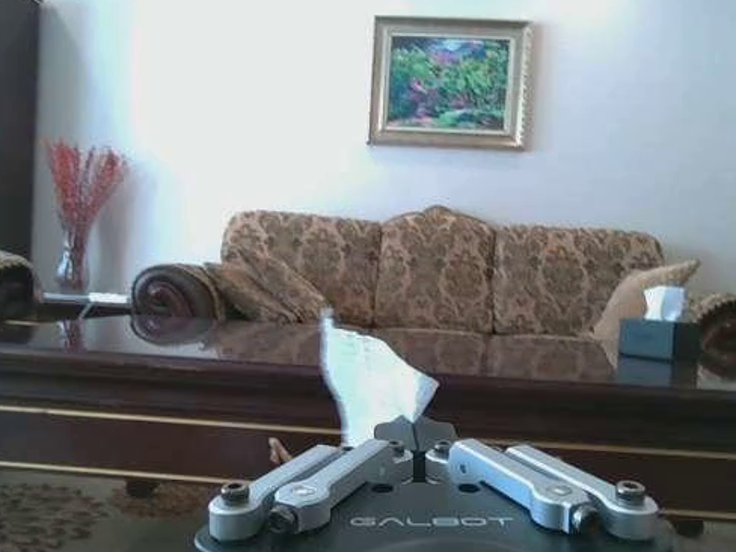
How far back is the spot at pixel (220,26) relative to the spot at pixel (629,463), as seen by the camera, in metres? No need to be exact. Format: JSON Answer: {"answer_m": 2.3}
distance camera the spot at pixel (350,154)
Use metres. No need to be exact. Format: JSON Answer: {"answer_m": 3.1}
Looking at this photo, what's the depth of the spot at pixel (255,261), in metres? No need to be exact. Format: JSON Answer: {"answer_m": 2.4}
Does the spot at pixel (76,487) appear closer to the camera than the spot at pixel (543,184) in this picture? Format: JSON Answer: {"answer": true}
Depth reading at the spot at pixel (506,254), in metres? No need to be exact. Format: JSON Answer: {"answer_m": 2.7}
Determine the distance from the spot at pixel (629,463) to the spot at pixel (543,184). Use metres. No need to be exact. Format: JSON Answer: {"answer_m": 2.3}
